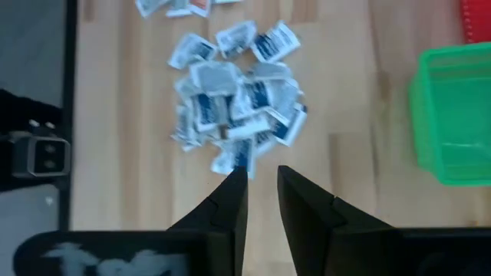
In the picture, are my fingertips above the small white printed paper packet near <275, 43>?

no

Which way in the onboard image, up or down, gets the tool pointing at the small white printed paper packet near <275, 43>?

up

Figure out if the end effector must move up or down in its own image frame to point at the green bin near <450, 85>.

up

